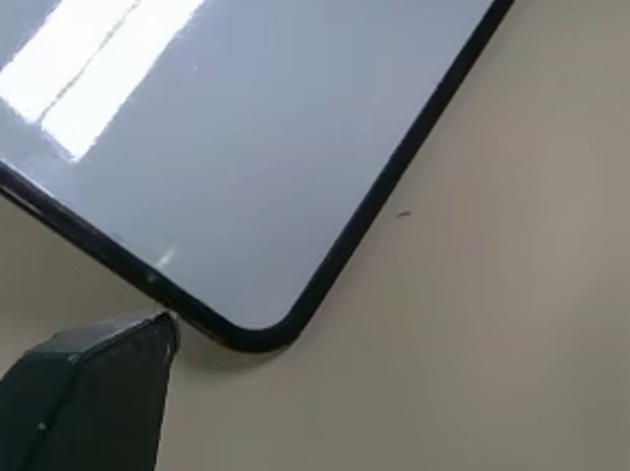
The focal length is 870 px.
> what depth is point (x=280, y=280) at
Report lengths in centimetres.
~16.1 centimeters
> Give me the range from the camera to point (x=441, y=221). Report lengths in centimetres.
~19.0 centimeters
> Which sits closer to the camera, point (x=87, y=456) or point (x=342, y=51), in this frame?
point (x=87, y=456)
> What's the distance from my viewpoint to point (x=498, y=329) (centimetres)?
~17.2 centimeters
> Quick one: depth of point (x=305, y=210) (centimetres)?
~16.5 centimeters
> I want to know how far point (x=252, y=252) is from the camera. Report lengths in centimetres.
~16.1 centimeters
> need distance point (x=441, y=221) to point (x=252, y=252)
Report lengths in centimetres.
~4.9 centimeters
